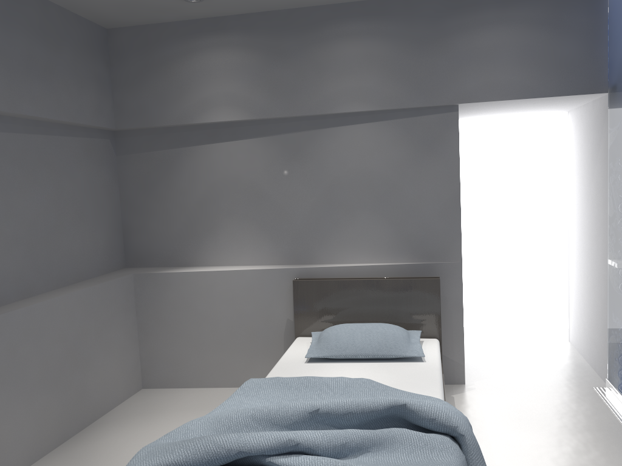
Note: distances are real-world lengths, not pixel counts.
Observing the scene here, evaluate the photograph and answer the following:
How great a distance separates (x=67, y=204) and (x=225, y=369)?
5.39 feet

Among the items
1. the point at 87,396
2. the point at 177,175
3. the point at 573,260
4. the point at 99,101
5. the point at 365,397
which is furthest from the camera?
the point at 573,260

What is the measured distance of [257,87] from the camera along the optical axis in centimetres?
392

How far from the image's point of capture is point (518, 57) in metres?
3.59

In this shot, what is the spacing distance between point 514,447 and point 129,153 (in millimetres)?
3396

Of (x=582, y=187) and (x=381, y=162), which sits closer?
(x=381, y=162)

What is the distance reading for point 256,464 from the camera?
203 cm

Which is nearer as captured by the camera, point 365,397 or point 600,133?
point 365,397

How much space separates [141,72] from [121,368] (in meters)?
2.20

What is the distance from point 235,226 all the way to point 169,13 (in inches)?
62.8

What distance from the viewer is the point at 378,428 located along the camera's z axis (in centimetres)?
230

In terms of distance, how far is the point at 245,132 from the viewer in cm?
405

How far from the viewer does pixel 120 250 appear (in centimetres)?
431

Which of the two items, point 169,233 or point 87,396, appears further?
point 169,233

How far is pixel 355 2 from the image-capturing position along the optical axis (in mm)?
3735

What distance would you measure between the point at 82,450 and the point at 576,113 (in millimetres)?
4295

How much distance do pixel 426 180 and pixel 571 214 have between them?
5.18 feet

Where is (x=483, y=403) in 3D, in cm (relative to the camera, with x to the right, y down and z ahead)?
(115, 113, 358)

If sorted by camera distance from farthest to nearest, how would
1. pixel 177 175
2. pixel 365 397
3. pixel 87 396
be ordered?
pixel 177 175
pixel 87 396
pixel 365 397

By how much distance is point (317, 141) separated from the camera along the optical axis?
3.95 metres

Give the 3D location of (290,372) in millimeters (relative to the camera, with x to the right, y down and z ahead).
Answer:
(-122, 812, 3126)

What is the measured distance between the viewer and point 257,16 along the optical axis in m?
3.87

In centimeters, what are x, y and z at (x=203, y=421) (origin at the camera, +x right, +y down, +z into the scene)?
(-48, 84, 240)
